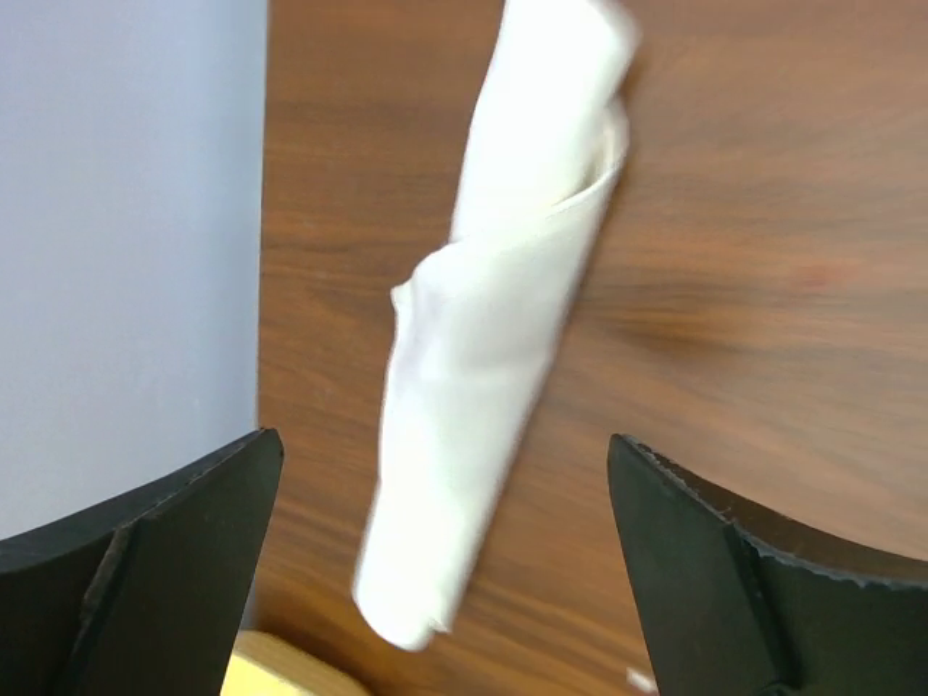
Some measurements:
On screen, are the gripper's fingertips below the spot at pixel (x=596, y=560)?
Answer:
No.
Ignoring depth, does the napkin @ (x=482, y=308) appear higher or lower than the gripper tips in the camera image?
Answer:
In the camera image, the napkin @ (x=482, y=308) appears higher than the gripper tips.
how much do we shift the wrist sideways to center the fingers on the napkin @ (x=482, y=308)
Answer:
Something like 1.2 cm to the right.
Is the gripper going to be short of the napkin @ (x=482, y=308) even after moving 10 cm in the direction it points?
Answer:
No
